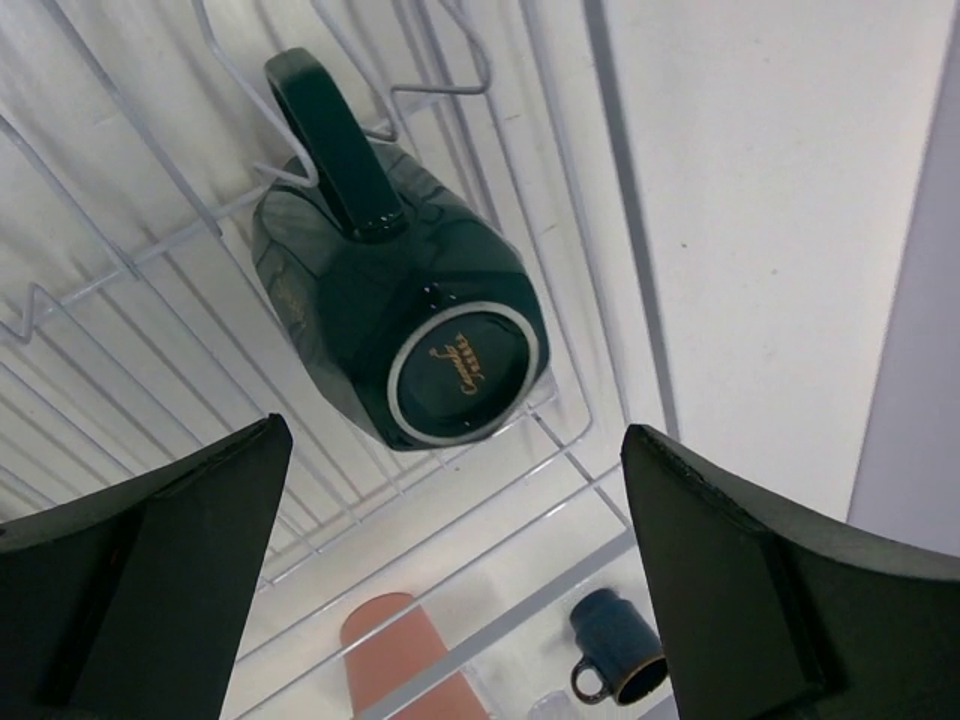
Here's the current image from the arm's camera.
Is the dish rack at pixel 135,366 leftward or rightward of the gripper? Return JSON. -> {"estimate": "left"}
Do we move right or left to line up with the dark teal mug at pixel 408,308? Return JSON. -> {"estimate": "left"}
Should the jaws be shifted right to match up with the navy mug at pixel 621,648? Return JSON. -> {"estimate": true}
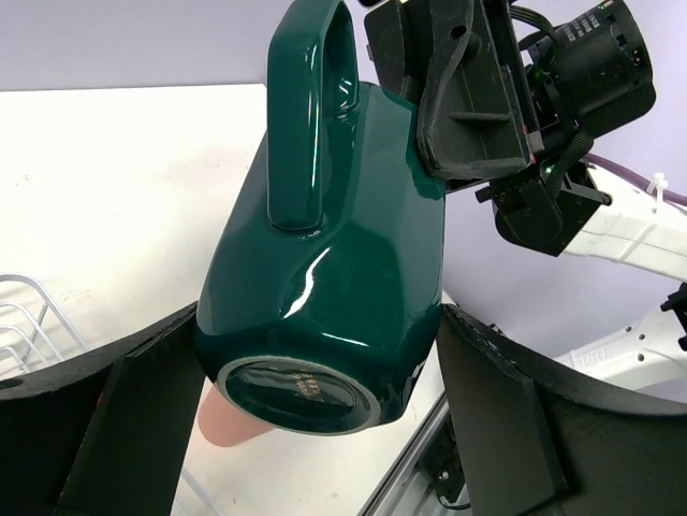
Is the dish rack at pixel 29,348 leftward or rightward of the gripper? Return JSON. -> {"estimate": "left"}
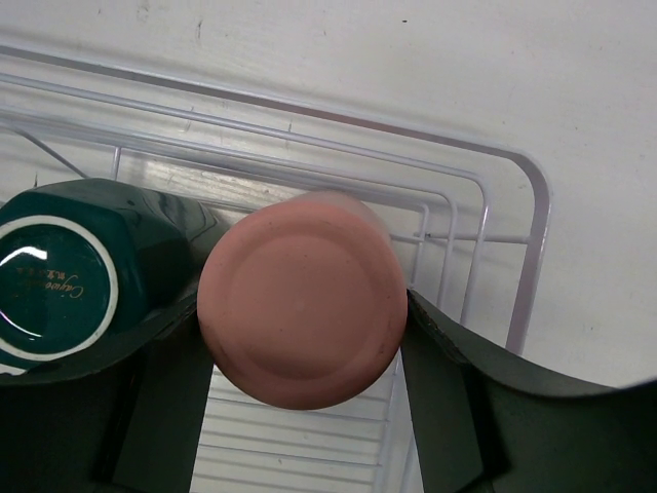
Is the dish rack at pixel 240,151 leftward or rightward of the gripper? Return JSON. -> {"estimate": "left"}
